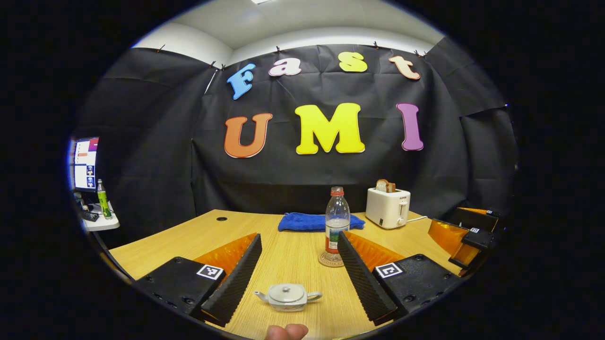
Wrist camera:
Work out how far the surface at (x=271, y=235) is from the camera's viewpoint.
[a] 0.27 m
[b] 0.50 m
b
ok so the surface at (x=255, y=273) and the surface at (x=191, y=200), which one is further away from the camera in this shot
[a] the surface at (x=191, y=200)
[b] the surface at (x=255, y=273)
a
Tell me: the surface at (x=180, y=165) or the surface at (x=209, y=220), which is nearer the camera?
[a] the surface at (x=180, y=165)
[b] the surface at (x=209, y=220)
b
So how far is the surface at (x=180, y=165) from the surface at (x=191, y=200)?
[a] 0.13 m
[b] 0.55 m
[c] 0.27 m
c
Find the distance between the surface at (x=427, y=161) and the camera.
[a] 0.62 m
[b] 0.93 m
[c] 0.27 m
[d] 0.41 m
a
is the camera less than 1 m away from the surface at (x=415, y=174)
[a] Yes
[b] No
a
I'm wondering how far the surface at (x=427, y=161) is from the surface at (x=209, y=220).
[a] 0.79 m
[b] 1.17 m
b
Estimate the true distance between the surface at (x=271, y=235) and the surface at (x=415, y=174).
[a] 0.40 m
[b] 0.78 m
b
